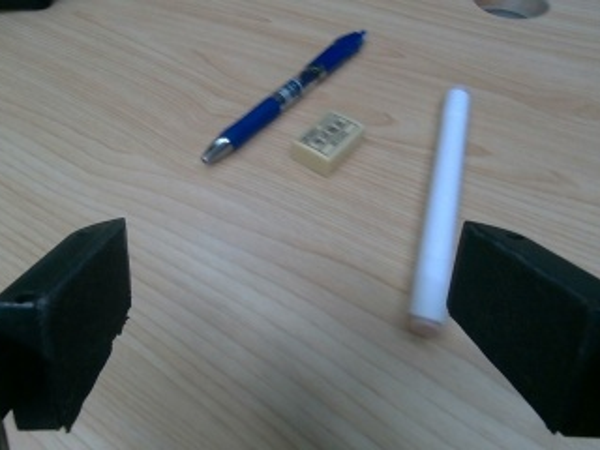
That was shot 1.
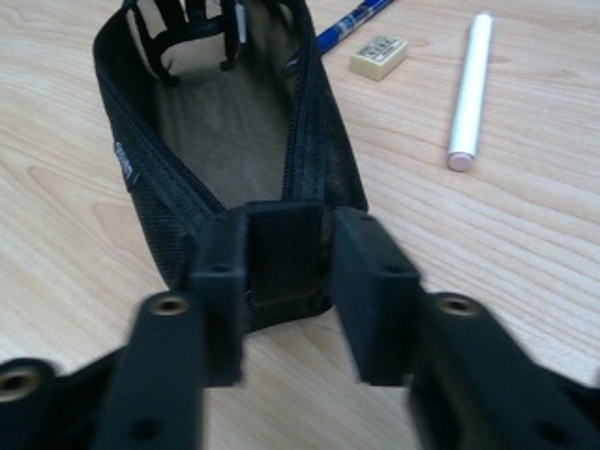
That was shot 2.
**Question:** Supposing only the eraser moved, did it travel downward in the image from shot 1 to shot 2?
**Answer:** no

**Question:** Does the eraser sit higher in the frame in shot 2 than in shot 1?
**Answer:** yes

